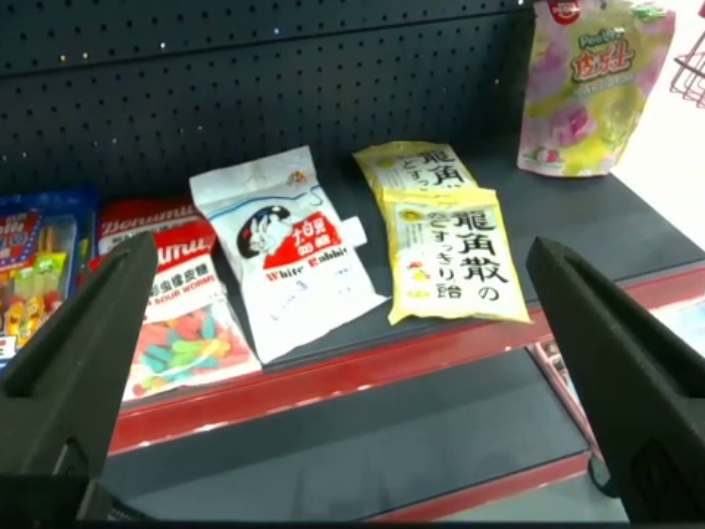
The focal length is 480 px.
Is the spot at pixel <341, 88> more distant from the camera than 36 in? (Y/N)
N
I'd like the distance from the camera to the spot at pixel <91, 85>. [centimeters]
48.5
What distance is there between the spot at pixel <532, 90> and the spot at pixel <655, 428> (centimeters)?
60.8
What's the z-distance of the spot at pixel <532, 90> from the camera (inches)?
24.3
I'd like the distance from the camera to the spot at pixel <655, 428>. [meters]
0.084
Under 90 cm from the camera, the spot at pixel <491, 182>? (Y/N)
Y
